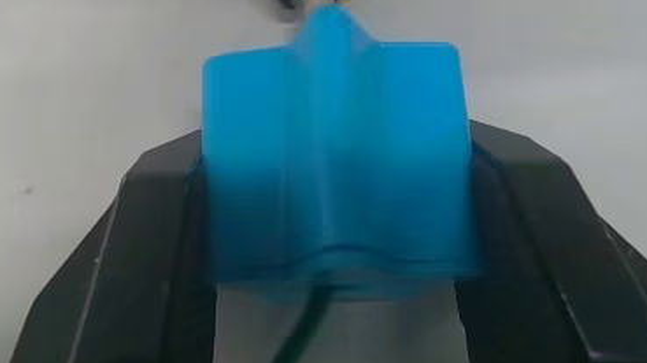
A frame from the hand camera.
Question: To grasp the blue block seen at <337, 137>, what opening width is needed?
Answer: ~30 millimetres

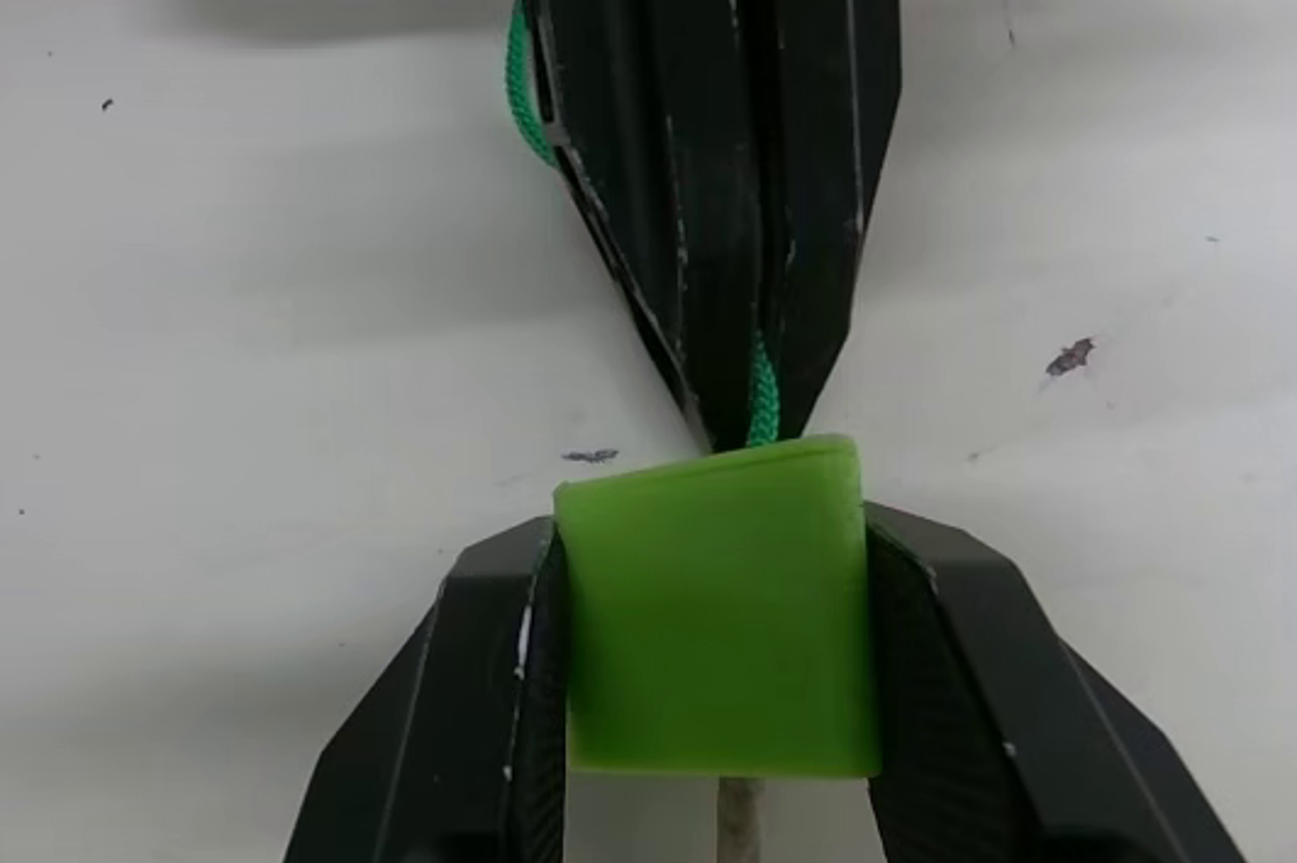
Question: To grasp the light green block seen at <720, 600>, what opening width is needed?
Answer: ~26 millimetres

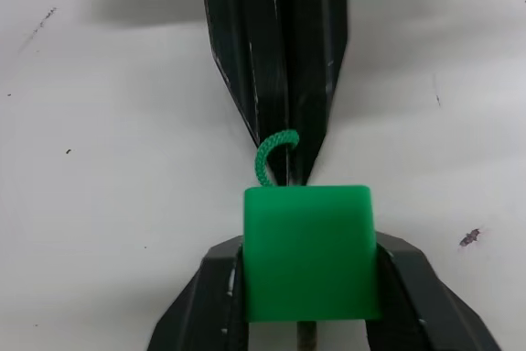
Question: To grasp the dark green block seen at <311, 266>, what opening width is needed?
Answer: ~28 millimetres

